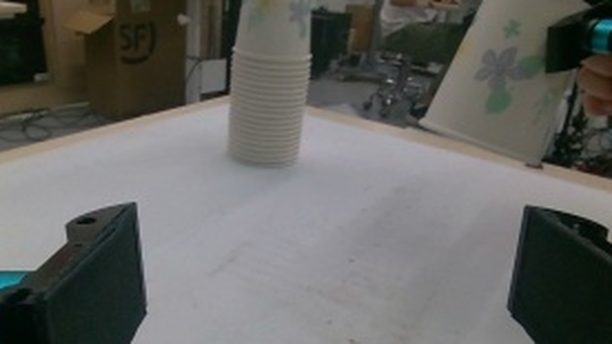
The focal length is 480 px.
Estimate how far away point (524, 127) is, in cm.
26.1
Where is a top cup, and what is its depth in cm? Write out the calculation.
Pixel: (276, 18)
Edge pixels: (242, 5), (311, 9)
Span in pixels = sqrt((311 - 242)^2 + (9 - 5)^2) = 69 px
True span ≈ 5.9 cm
Depth = focal length * true span / span in pixels = 480 * 5.9 / 69 = 41.0 cm
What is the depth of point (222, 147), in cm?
49.7
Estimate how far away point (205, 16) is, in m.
2.303
